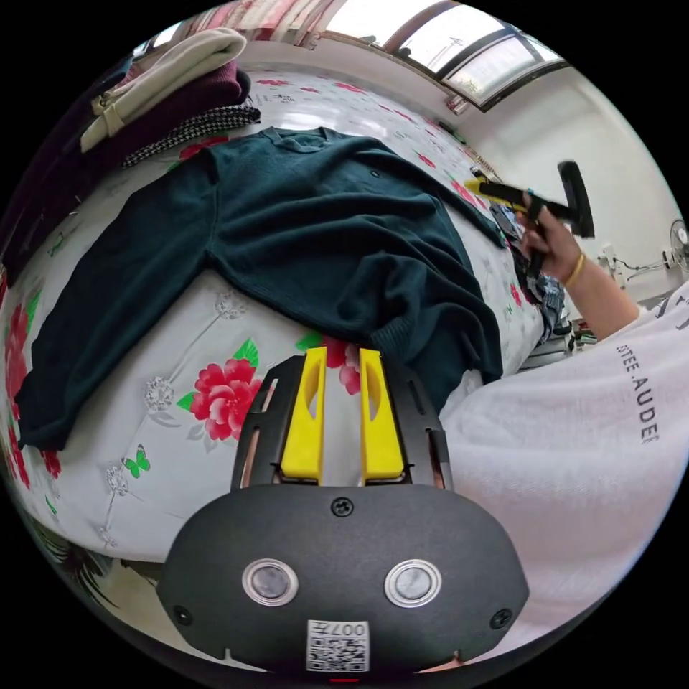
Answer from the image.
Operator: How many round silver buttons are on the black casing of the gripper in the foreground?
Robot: There are two round silver buttons on the casing.
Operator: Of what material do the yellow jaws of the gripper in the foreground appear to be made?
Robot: The yellow jaws appear to be made of plastic.
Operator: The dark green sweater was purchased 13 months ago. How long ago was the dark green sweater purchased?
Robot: 13 months ago
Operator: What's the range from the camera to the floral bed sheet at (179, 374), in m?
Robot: about 0.152 m
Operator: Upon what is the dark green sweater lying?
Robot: A white cover with red flowers
